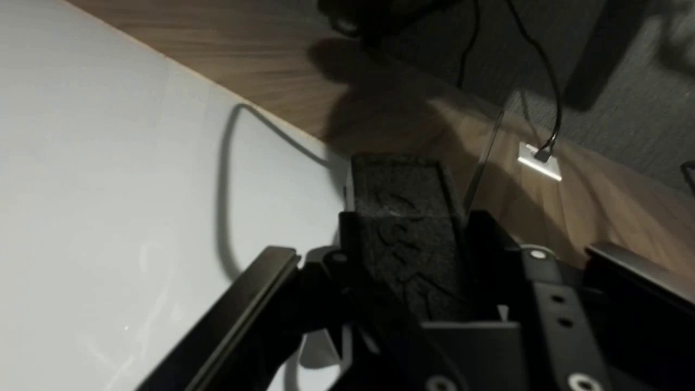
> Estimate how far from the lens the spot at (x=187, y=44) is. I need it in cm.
62.3cm
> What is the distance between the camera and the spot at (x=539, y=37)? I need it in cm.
106.7cm
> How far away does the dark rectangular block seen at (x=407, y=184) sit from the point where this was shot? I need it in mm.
175mm
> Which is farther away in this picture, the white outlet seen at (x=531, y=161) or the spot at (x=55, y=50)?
the white outlet seen at (x=531, y=161)
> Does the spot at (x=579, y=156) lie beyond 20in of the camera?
yes
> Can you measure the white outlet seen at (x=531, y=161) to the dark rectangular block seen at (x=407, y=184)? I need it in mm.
630mm
